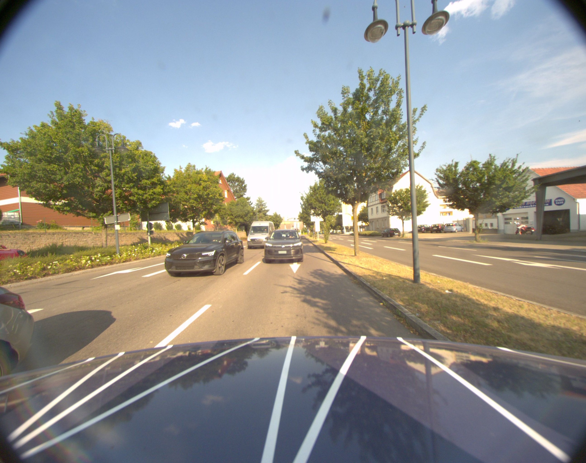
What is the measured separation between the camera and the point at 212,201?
21501 millimetres

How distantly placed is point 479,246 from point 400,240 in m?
10.3

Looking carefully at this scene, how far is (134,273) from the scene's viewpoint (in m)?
8.92

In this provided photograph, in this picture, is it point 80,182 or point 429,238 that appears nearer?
point 80,182

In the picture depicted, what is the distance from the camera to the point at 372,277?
6.33m

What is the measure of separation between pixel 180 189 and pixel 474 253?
23.4 m

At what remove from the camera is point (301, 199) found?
30.2 meters

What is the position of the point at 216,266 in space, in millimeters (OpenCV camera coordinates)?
(-2667, 1123, 7067)

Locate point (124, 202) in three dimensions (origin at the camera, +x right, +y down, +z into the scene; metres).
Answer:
(-11.81, -2.17, 14.36)

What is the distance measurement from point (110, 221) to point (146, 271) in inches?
185

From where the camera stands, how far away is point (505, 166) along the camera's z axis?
1520cm

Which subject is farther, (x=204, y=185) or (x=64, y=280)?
(x=204, y=185)

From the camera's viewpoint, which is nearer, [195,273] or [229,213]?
[195,273]

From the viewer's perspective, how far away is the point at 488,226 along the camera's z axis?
5247 centimetres

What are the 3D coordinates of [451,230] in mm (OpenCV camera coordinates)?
(23480, -566, 30712)

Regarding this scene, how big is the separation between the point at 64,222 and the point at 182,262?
78.8 ft

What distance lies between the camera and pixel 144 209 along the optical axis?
1391 centimetres

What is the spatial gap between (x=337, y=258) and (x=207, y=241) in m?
6.26

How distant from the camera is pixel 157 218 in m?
16.3

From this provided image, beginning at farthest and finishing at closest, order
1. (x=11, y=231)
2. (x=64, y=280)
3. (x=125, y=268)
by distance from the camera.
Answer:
(x=11, y=231), (x=125, y=268), (x=64, y=280)

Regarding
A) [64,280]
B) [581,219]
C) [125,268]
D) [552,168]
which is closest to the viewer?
[64,280]

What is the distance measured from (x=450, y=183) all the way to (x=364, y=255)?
13.4 meters

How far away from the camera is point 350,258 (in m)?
9.84
